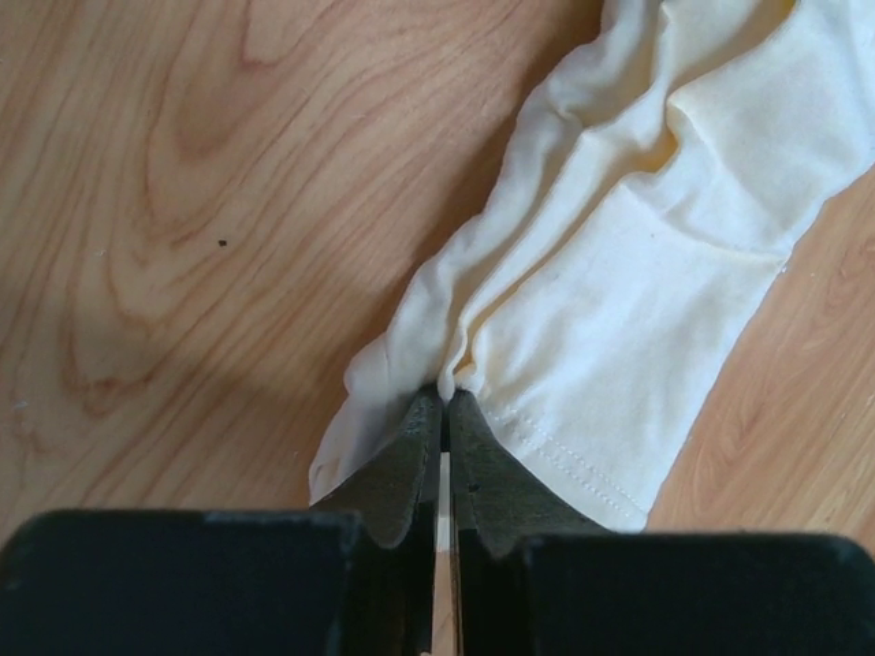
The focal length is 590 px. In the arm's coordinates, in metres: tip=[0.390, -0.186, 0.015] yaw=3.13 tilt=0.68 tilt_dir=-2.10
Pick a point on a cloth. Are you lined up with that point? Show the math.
Cloth: pixel (707, 119)
Spot straight below the gripper: (436, 392)
Error right in the image ~ 0.069 m
Error up in the image ~ 0.070 m
Image right, in the arm's axes = (cos(yaw), sin(yaw)) = (cos(3.13), sin(3.13)) = (-1.000, 0.012)
Image up, in the arm's axes = (-sin(yaw), cos(yaw)) = (-0.012, -1.000)
Move = error right * image right + error up * image up = 0.069 * (-1.000, 0.012) + 0.070 * (-0.012, -1.000) = (-0.070, -0.069) m
Goal = tip + move = (0.390, -0.186) + (-0.070, -0.069) = (0.320, -0.255) m
Distance to move = sqrt((-0.070)**2 + (-0.069)**2) = 0.098 m
Lined up (within 0.02 m)? 0.098 >= 0.02, so no
